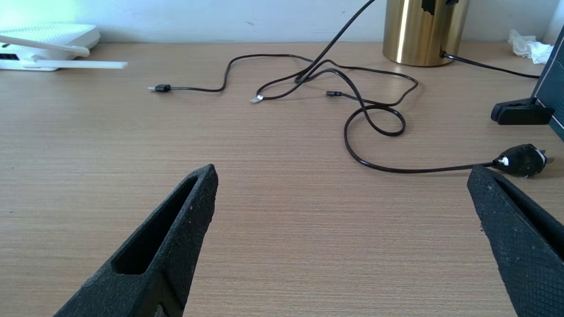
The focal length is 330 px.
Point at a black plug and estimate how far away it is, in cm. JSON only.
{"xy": [521, 161], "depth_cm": 31.0}
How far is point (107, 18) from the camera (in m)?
0.586
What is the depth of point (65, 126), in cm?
40.7
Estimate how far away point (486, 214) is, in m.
0.109
